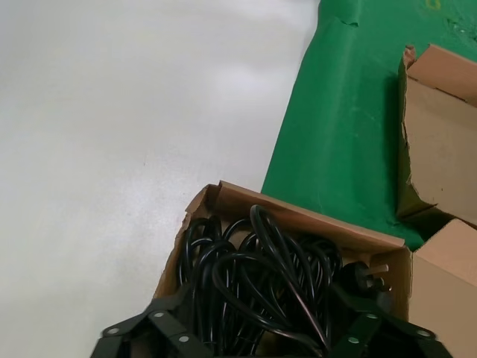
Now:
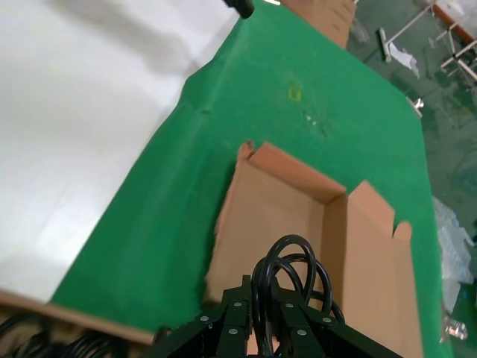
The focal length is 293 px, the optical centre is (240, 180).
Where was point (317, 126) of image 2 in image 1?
[467, 33]
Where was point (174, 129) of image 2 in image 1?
[328, 44]
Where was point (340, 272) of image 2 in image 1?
out of view
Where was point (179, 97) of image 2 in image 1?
[317, 17]
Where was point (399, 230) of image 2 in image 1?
out of view
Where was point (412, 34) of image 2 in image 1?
out of view
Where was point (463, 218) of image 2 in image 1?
out of view
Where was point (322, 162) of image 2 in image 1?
out of view
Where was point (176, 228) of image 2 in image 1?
[351, 142]
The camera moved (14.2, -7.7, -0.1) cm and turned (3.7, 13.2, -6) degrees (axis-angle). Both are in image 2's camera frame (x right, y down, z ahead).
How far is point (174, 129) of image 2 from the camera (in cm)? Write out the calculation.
In image 1: (328, 44)
Lens distortion: small
With the camera's turn undone = (328, 44) rotated by (-3.7, -13.2, 6) degrees = (268, 78)
Parallax in x = 268 − 174 = 94 px
Pixels from centre = 268 − 240 = 28 px
Depth = (focal length × move right − pixels from centre × move ahead) ÷ parallax = (293 × 14.2 − 28 × (-0.1)) ÷ 94 = (4160.6 − (-2.8)) ÷ 94 = 4163.4 ÷ 94 = 44.3 cm
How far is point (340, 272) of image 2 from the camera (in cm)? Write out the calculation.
In image 1: out of view, so can't triangulate
Estimated depth ≈ 44.1 cm
